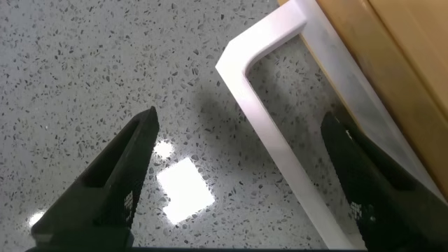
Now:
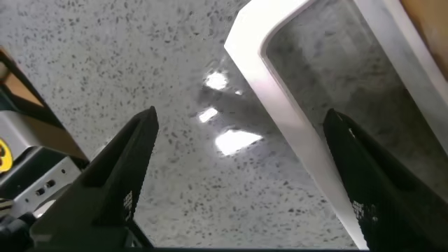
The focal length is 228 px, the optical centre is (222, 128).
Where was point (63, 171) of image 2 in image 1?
out of view
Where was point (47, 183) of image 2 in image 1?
out of view
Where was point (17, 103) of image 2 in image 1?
out of view
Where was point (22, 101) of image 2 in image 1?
out of view
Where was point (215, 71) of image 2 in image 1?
hidden
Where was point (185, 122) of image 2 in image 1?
hidden
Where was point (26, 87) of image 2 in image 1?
out of view
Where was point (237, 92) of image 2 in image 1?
hidden
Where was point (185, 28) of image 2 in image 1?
[59, 150]
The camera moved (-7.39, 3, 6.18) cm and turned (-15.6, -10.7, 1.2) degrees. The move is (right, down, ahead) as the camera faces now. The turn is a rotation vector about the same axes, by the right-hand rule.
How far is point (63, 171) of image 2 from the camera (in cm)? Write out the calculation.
In image 1: out of view, so can't triangulate
Depth by eye ≈ 29.7 cm
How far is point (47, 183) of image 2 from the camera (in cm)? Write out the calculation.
In image 1: out of view, so can't triangulate
Depth by eye ≈ 31.0 cm
